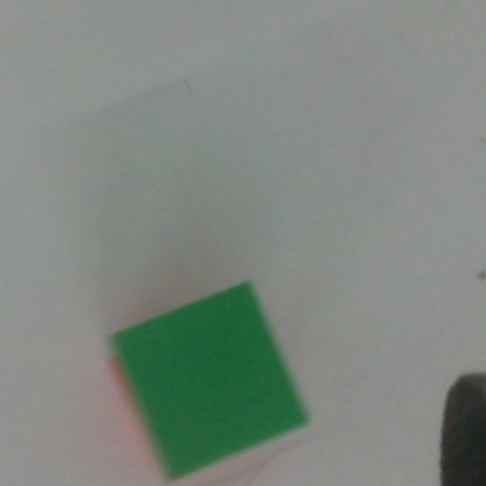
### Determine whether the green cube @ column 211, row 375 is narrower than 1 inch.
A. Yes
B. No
B

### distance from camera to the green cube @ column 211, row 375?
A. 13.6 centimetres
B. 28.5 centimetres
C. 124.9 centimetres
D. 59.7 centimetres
B

